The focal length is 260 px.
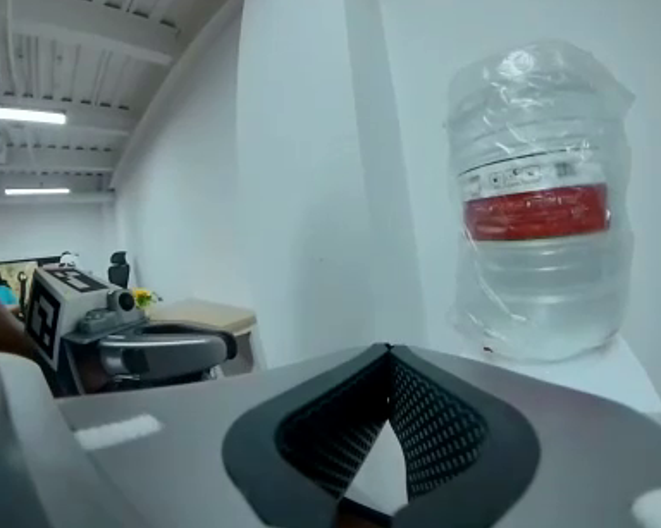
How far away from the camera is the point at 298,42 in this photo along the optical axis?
647 mm

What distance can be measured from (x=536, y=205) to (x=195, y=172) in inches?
75.24

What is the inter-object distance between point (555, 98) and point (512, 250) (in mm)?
196

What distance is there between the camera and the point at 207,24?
55.74 inches

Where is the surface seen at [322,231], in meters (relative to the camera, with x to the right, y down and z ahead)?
(-0.021, -0.083, 0.675)

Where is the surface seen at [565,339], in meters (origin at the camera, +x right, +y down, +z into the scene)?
(0.296, 0.114, 0.250)

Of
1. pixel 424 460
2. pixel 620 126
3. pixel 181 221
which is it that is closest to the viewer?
pixel 424 460

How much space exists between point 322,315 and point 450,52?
2.779 ft

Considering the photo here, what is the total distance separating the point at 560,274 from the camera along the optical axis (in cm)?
22.8

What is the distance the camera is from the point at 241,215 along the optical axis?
915 millimetres

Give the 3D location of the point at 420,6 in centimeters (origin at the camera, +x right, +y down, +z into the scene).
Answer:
(24.5, -83.7, 56.1)

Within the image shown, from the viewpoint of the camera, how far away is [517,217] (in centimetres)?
24.9

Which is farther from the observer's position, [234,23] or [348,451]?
[234,23]

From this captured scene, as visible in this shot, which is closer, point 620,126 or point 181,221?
point 620,126

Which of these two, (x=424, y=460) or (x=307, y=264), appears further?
(x=307, y=264)

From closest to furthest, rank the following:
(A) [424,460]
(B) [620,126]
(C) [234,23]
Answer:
1. (A) [424,460]
2. (B) [620,126]
3. (C) [234,23]

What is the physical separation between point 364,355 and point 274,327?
83.7 centimetres

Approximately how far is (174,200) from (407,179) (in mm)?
1921

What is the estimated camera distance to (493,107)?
9.85 inches

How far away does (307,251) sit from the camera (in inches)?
28.57

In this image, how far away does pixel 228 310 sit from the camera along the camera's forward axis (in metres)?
1.48

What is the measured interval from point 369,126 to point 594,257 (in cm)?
56.0

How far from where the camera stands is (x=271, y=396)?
0.08m
